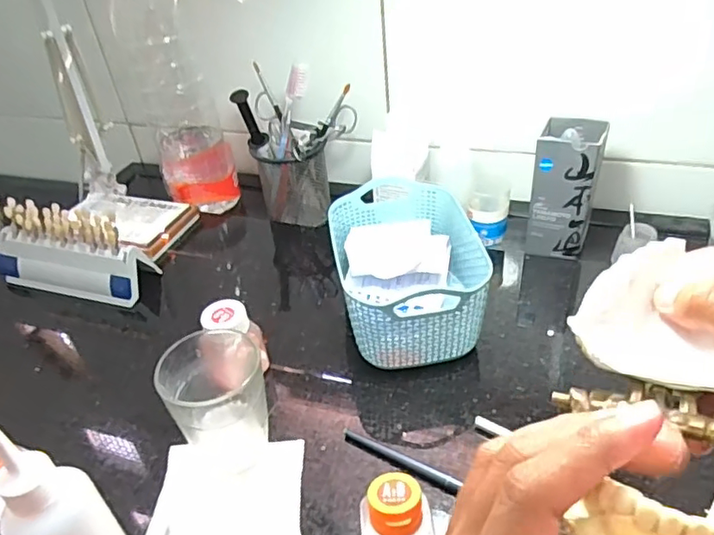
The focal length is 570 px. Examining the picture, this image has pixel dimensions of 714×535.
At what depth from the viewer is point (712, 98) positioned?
589 millimetres

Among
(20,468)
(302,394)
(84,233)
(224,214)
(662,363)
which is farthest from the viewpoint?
(224,214)

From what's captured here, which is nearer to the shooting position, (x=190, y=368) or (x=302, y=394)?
(x=190, y=368)

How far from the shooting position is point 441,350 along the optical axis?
0.460 metres

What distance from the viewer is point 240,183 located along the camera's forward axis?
0.759 m

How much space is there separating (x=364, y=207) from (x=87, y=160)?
402mm

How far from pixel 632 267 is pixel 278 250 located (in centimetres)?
53.2

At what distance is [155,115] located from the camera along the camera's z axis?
0.668 meters

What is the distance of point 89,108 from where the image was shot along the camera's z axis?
66.9 cm

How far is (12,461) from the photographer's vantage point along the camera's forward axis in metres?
0.285

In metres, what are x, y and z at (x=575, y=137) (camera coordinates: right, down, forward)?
(0.201, -0.119, 0.524)

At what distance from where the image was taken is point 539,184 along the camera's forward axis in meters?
0.555

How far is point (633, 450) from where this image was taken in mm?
162

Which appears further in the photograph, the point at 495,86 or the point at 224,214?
the point at 224,214

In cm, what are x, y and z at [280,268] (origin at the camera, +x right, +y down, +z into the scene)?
(-10.0, 0.2, 74.5)

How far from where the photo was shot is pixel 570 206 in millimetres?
555

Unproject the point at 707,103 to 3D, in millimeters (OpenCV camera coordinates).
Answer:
(364, -170, 593)

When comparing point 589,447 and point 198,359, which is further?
point 198,359

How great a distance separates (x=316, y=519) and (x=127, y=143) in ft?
2.141

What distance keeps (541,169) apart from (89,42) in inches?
23.29

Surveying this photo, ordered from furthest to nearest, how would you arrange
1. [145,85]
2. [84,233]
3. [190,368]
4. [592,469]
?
[145,85] > [84,233] > [190,368] > [592,469]

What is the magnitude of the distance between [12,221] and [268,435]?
1.242 feet

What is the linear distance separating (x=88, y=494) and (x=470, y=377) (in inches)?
11.26
